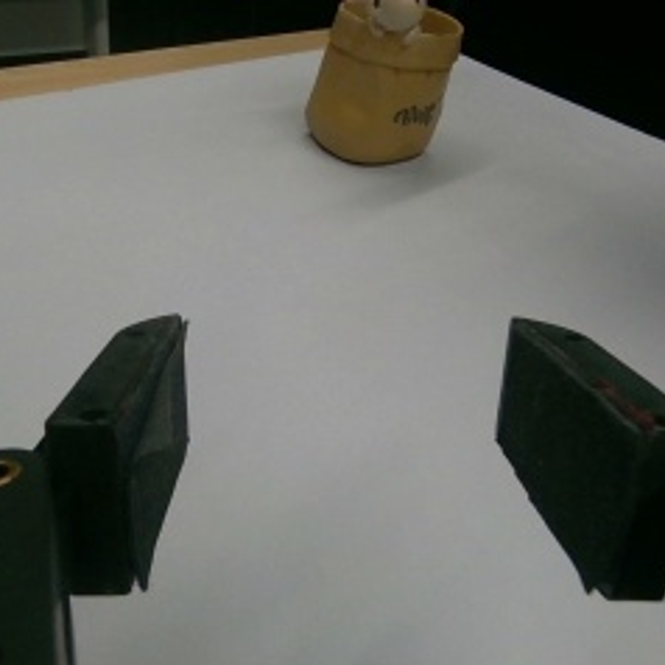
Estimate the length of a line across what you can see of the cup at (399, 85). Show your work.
Actual size: about 7.5 cm
Edges: (323, 61), (443, 99)
Apparent size = sqrt((443 - 323)^2 + (99 - 61)^2) = 126 px
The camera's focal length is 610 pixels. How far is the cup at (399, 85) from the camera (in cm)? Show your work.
Depth = focal length * actual size / apparent size = 610 * 7.5 / 126 = 36.3 cm
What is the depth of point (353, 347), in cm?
24.8
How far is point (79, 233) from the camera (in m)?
0.279
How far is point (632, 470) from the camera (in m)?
0.069
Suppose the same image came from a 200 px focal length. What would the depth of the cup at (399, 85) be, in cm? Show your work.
Depth = focal length * actual size / apparent size = 200 * 7.5 / 126 = 11.9 cm
